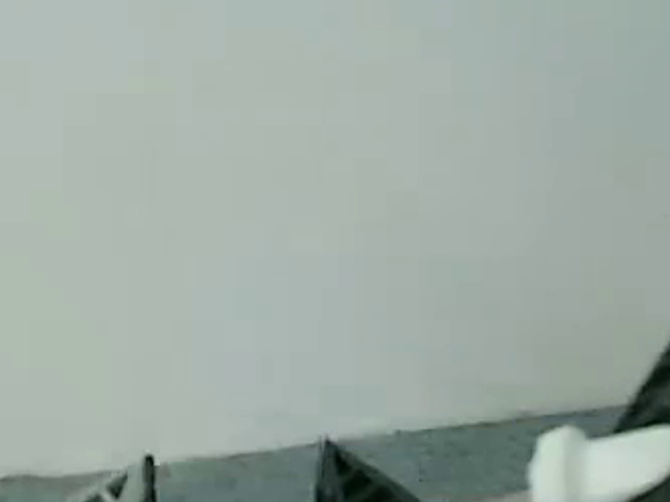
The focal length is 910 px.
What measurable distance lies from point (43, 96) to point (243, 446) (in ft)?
0.739

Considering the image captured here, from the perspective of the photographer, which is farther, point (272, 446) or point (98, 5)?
point (272, 446)

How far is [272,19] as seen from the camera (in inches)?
17.90

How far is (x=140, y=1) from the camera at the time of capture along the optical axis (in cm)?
43.9

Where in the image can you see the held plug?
[622,472]

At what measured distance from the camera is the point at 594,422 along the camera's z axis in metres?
0.513

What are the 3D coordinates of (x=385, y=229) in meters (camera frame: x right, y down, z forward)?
(0.028, -0.011, 0.509)

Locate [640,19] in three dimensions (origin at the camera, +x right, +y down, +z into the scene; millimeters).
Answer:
(152, -115, 487)

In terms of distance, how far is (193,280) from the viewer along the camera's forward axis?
49.7 cm

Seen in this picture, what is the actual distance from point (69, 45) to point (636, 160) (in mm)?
303

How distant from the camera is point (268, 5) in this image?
0.452m

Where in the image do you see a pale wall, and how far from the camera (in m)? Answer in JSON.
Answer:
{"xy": [219, 100], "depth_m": 0.464}

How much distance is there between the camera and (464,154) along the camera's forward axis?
500mm

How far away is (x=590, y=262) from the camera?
53.7cm

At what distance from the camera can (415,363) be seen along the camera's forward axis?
0.545 meters

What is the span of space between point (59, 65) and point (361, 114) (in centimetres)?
15.3

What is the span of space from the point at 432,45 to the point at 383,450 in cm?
21.5
